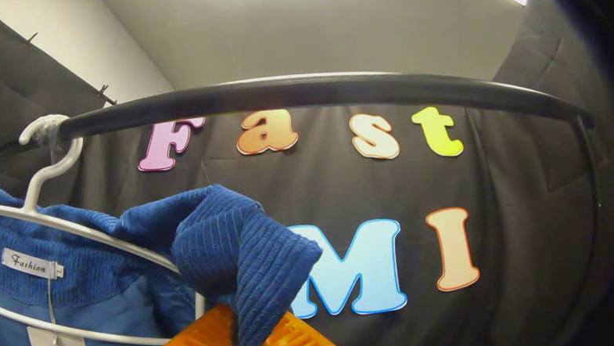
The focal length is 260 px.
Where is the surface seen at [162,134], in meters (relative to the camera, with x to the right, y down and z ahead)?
(-0.578, -0.187, 0.885)

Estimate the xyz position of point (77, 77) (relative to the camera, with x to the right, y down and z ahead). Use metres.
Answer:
(-1.122, -0.593, 0.785)

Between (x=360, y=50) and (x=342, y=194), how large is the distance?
197.2cm

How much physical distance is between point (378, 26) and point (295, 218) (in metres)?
2.087

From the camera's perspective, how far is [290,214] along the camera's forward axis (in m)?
0.697

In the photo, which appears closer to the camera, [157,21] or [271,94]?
[271,94]

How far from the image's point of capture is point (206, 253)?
110 mm

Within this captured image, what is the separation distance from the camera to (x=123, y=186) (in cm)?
74.6

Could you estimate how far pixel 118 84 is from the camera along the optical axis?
1.727 m

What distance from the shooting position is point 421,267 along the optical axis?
1.972 ft

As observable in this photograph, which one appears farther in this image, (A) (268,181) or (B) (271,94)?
(A) (268,181)

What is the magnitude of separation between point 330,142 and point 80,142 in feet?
2.527

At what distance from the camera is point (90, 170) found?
2.418ft

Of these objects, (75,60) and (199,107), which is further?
(75,60)

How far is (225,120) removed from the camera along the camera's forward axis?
3.024ft

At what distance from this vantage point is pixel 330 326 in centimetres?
51.9

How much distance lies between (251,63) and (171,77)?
94.0 centimetres
